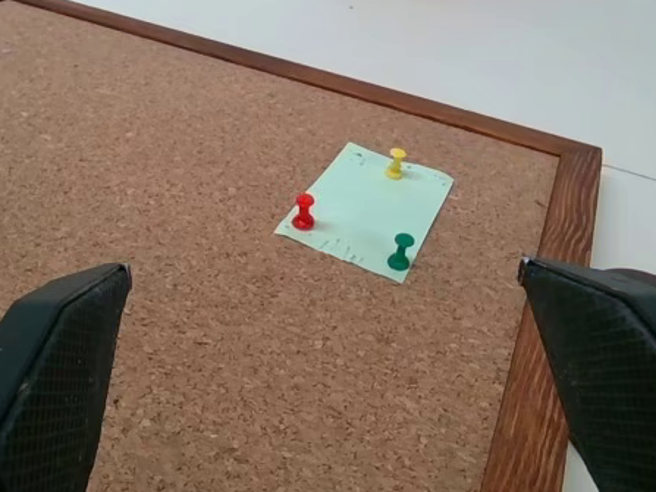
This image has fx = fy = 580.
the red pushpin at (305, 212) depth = 21 cm.
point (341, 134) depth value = 27 cm.
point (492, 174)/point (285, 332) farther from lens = Point (492, 174).
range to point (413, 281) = 20 cm.
